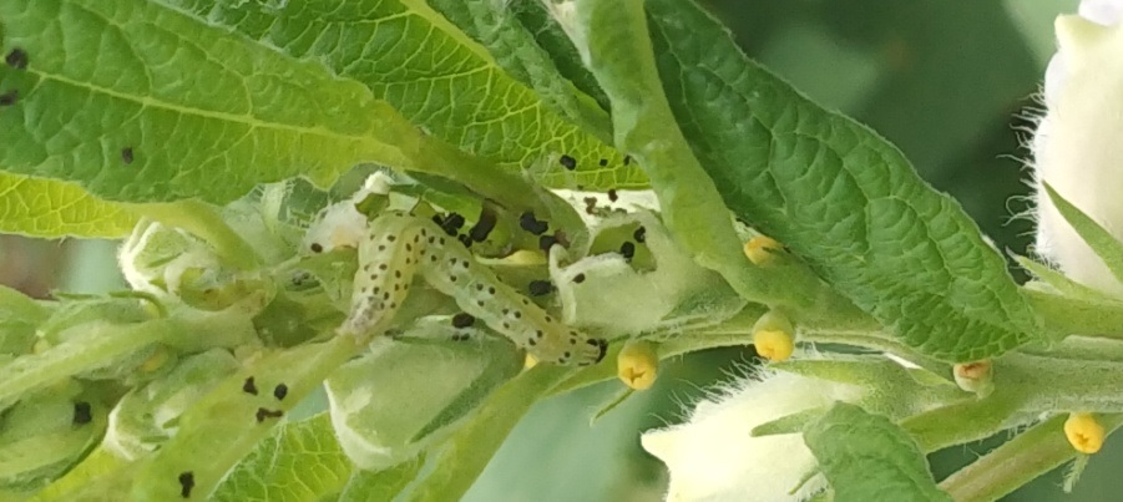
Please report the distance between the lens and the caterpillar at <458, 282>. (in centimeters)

I'd estimate 11.0 centimeters.

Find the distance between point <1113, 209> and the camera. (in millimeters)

144 millimeters or so.

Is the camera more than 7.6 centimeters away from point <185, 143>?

yes

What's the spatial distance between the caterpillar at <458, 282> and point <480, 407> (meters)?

I get 0.009 meters.

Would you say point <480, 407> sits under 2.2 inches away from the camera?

no

